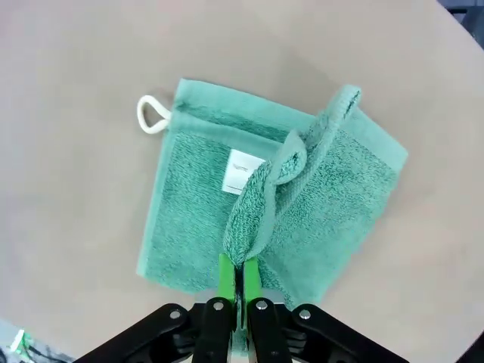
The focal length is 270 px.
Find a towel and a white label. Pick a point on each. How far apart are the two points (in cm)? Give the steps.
Towel: pixel (318, 205), depth ~ 20.6 cm
White label: pixel (240, 170), depth ~ 20.8 cm
Difference across the image ~ 6.5 cm
Depth difference = 20.8 - 20.6 = 0.2 cm
Straight-line distance = sqrt(difference across the image**2 + depth difference**2) = sqrt(6.5**2 + 0.2**2) = 6.5 cm
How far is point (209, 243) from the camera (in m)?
0.23
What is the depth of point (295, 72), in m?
0.19
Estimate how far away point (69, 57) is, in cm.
17.5
